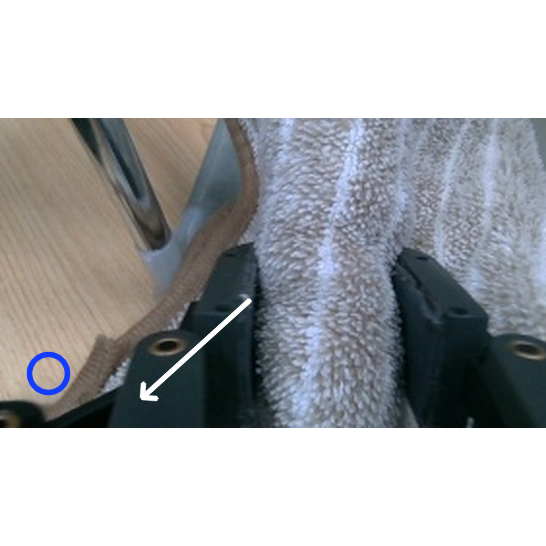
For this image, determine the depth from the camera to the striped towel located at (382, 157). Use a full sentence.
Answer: The distance between the lens and the striped towel located at (382, 157) is 10.0 cm.
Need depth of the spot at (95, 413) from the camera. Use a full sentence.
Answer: As far as I can tell, the spot at (95, 413) is 6.6 cm from the camera.
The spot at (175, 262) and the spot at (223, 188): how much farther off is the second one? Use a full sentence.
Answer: Taking the spot at (175, 262) as the reference, the spot at (223, 188) is farther away by 2.9 cm.
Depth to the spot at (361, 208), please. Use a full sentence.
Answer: In camera coordinates, the spot at (361, 208) has a depth of 9.4 cm.
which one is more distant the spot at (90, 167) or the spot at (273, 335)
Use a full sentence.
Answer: From the camera's viewpoint, the farther of the spot at (90, 167) and the spot at (273, 335) is the spot at (90, 167).
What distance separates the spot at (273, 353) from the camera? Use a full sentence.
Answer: In this image, the depth of the spot at (273, 353) is roughly 7.8 cm.
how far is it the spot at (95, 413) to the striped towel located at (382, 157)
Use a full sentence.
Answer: The spot at (95, 413) and the striped towel located at (382, 157) sit about 8.0 cm from each other.
